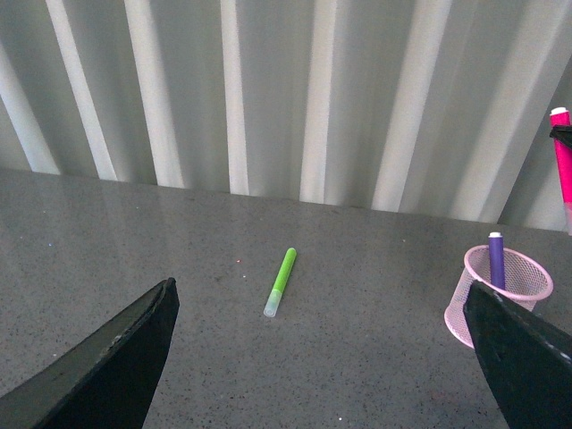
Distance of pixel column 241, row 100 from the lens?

about 60.2 cm

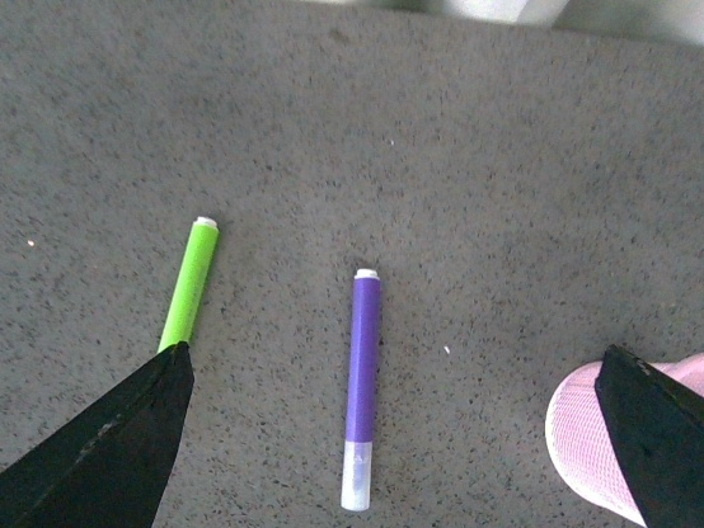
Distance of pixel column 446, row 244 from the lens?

about 31.7 cm

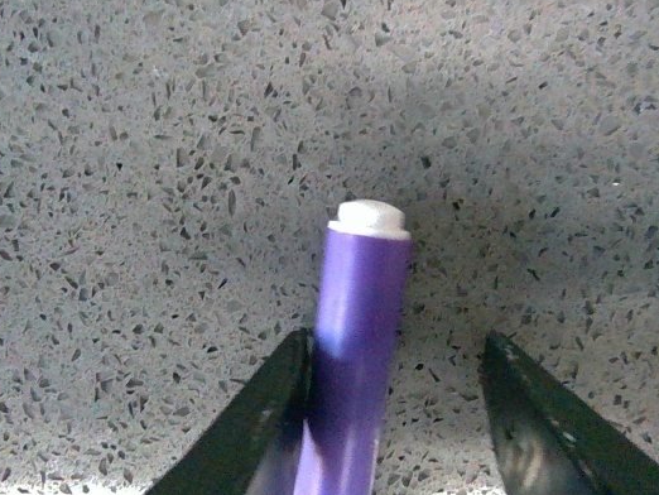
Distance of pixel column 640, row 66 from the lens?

about 9.5 cm

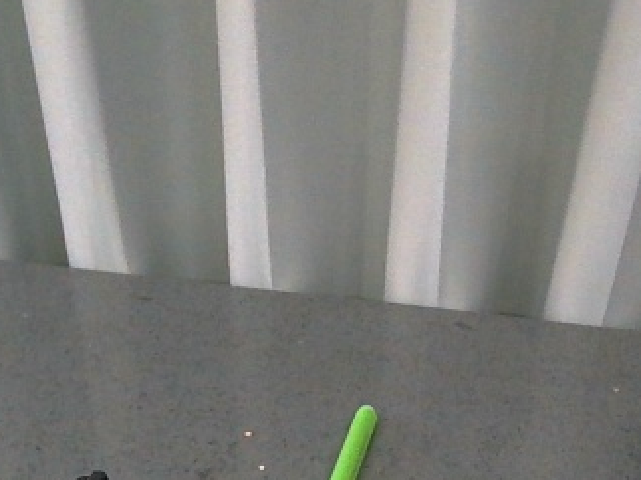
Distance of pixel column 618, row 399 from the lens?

about 58.2 cm

